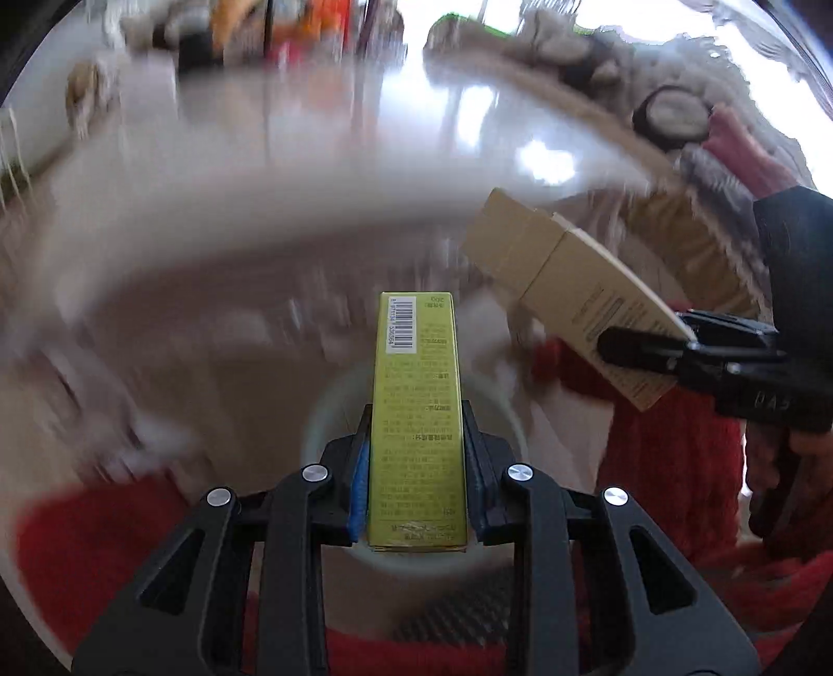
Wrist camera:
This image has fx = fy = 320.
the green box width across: 3 cm.
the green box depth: 8 cm.
